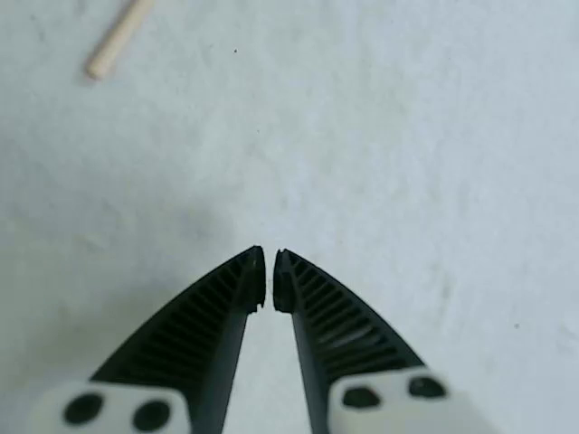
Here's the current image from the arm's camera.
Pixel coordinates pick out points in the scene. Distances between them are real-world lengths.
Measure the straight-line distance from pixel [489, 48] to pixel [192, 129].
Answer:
7.5 inches
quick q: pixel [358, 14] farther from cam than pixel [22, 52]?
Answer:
Yes
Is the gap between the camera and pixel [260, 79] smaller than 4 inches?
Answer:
No
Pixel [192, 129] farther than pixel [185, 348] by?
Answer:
3.6 inches
